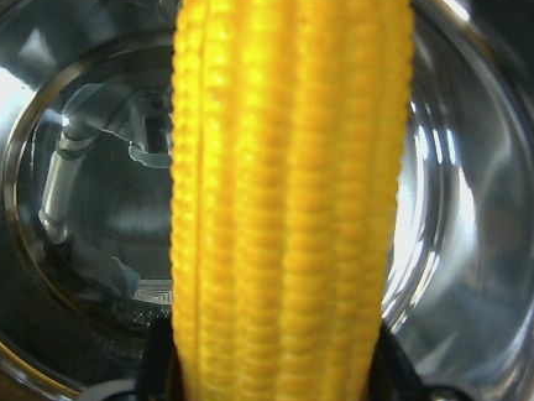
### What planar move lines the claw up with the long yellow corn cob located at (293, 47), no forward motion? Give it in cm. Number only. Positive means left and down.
(+0.0, -8.0)

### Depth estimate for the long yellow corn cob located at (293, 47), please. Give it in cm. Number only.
9.9

